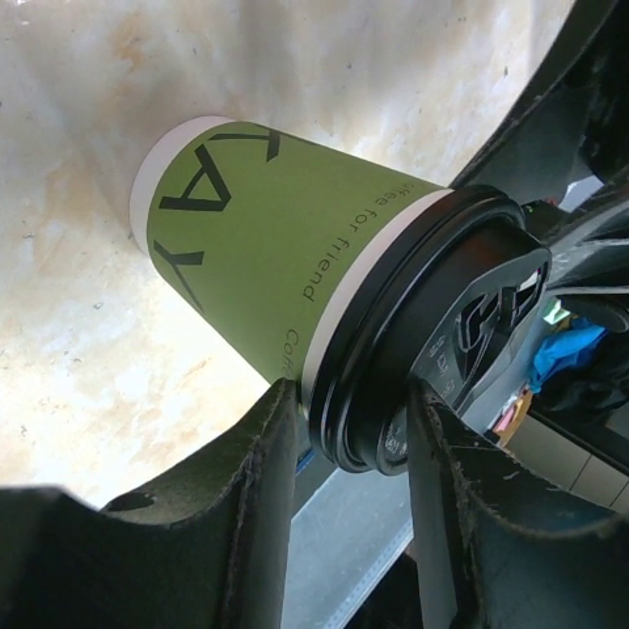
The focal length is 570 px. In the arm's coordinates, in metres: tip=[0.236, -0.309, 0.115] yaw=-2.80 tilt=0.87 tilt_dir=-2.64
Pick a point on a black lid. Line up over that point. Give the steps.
Black lid: pixel (439, 328)
Spot straight below the gripper: (188, 280)
Gap right in the image: about 0.011 m
Gap up in the image: about 0.026 m (measured in the arm's xy plane; from this camera angle, the point appears below the landing spot)
Image right, in the arm's axes = (cos(yaw), sin(yaw)) = (cos(-2.80), sin(-2.80)) = (-0.942, -0.335)
Image up, in the arm's axes = (-sin(yaw), cos(yaw)) = (0.335, -0.942)
Move = gap right * image right + gap up * image up = 0.011 * (-0.942, -0.335) + 0.026 * (0.335, -0.942) = (-0.002, -0.028) m
Goal = tip + move = (0.236, -0.309) + (-0.002, -0.028) = (0.234, -0.337) m
Length of the move = sqrt((-0.002)^2 + (-0.028)^2) = 0.028 m
Lined up before moving (within 0.02 m)? 0.028 >= 0.02, so no
